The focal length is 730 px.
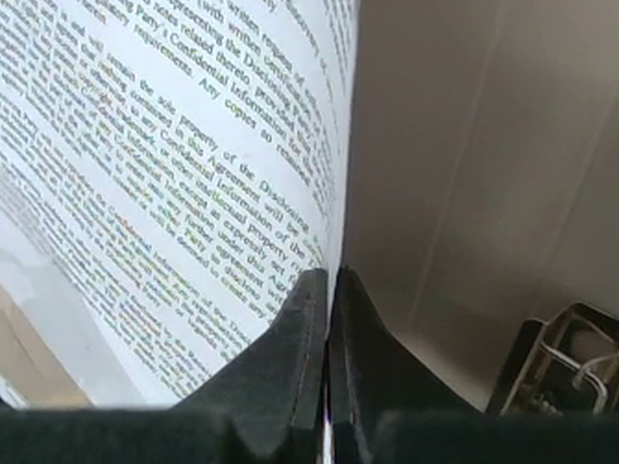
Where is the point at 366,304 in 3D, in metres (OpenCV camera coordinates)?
(0.010, 0.012, 0.122)

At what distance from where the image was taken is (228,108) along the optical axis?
0.529 feet

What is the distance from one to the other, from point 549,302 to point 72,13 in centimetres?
13.8

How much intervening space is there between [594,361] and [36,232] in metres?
0.196

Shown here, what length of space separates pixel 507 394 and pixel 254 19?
3.45 inches

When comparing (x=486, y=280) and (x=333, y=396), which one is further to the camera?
(x=486, y=280)

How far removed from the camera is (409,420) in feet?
0.112

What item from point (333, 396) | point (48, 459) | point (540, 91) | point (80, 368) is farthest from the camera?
point (80, 368)

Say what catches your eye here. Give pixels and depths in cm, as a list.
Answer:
- sheet (135, 21): 17.1 cm

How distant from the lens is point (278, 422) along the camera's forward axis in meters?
0.075

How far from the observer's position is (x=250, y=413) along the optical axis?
0.078 metres

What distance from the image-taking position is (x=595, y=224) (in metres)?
0.112

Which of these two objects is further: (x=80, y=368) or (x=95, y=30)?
(x=80, y=368)

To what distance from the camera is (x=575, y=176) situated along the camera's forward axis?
111mm

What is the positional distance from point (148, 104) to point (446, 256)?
88 mm

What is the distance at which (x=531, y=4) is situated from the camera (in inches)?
4.08

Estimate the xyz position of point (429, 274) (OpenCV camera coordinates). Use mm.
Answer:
(23, 8, 139)

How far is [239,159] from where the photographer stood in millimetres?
166
